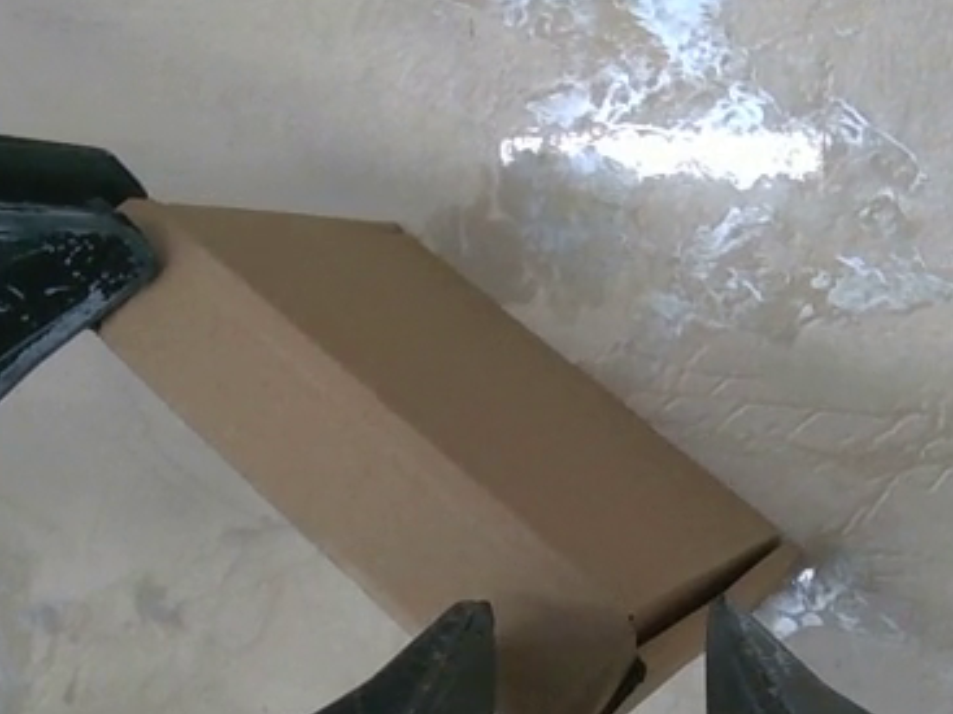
1. what's the side-to-side gap from the fingers to the box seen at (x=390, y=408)
(in m) Use a full sentence.
Seen from the wrist camera, the box is offset from the fingertips by 0.035 meters to the left.
2. After going 0.09 meters forward, am I still short of the box?
no
